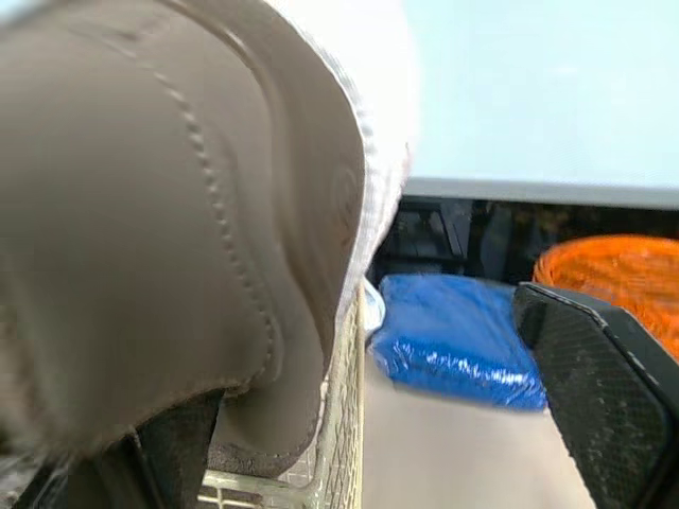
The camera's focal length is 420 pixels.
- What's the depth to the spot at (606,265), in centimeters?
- roughly 44.0 centimeters
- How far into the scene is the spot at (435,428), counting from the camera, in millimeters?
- roughly 335 millimeters
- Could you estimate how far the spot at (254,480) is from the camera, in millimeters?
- roughly 93 millimeters
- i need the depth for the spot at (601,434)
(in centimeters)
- roughly 6.9 centimeters
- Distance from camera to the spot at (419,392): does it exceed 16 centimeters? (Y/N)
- Y
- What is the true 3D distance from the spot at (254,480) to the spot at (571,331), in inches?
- roughly 3.0 inches
